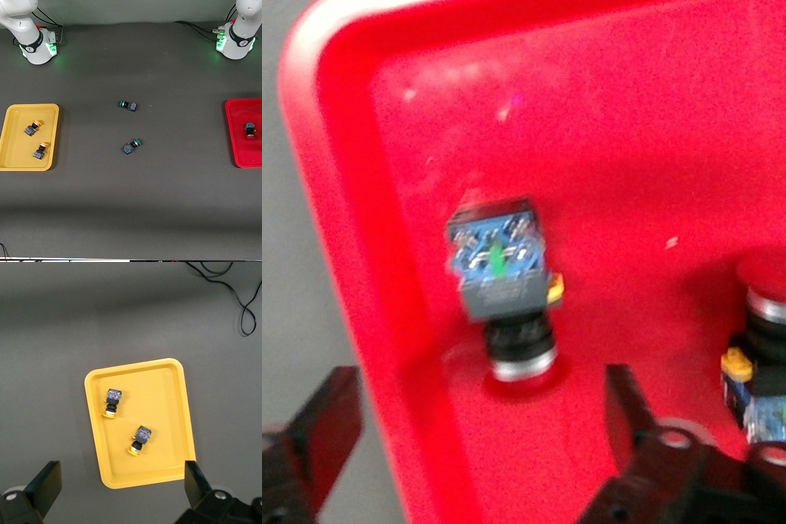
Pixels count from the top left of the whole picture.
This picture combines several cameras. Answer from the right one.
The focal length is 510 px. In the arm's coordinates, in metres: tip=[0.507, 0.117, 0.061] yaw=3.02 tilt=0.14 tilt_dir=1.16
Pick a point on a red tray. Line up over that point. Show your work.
Red tray: pixel (352, 50)
Going straight down, the gripper lands at: (493, 348)
Error right in the image ~ -0.049 m
Error up in the image ~ 0.114 m
Image right, in the arm's axes = (cos(yaw), sin(yaw)) = (cos(3.02), sin(3.02)) = (-0.993, 0.121)
Image up, in the arm's axes = (-sin(yaw), cos(yaw)) = (-0.121, -0.993)
Move = error right * image right + error up * image up = -0.049 * (-0.993, 0.121) + 0.114 * (-0.121, -0.993) = (0.035, -0.119) m
Goal = tip + move = (0.507, 0.117) + (0.035, -0.119) = (0.542, -0.002) m
Distance to move = sqrt(0.035**2 + (-0.119)**2) = 0.124 m
Already lined up (within 0.02 m)? 0.124 >= 0.02, so no
